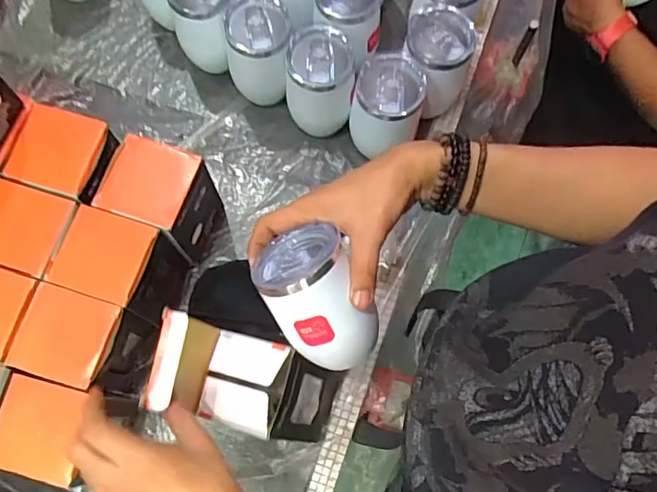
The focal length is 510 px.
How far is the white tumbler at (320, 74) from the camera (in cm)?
63.0
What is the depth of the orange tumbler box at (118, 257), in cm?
58.4
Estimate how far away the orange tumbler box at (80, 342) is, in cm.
56.3
